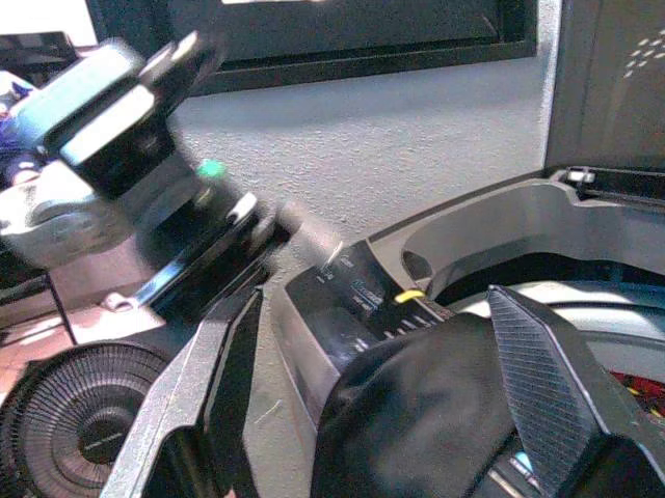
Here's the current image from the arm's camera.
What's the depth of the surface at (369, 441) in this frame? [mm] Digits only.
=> 214
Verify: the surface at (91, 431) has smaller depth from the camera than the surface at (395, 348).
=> nope
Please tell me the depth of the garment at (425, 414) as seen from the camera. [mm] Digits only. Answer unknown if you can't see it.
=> 203
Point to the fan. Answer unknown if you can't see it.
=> (72, 414)
